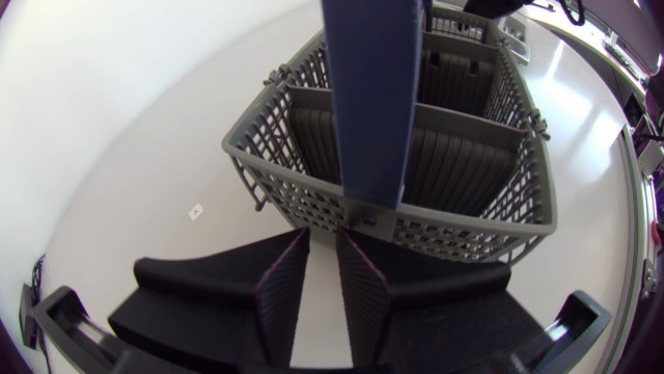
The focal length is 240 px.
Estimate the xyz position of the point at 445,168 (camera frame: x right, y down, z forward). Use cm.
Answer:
(7.2, 0.0, 12.4)

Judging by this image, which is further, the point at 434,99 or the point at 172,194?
the point at 172,194

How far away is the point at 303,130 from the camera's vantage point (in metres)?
0.15

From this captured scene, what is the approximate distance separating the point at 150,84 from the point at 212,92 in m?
0.21

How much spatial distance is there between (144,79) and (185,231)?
0.41 metres

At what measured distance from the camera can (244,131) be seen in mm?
129

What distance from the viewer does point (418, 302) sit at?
0.04 meters

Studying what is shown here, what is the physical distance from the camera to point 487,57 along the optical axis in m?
0.15

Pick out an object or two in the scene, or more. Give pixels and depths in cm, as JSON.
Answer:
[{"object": "blue handle", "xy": [375, 94], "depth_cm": 5.4}]

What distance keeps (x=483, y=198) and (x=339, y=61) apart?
13.0 cm

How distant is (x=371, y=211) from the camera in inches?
3.71

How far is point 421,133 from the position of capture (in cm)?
12.3

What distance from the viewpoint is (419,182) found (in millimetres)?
140

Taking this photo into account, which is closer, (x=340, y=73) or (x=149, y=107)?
(x=340, y=73)

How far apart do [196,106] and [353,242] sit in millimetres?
389

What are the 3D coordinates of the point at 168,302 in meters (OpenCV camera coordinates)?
(-0.031, 0.027, 0.034)

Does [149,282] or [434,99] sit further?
[434,99]

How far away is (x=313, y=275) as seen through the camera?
17.4cm
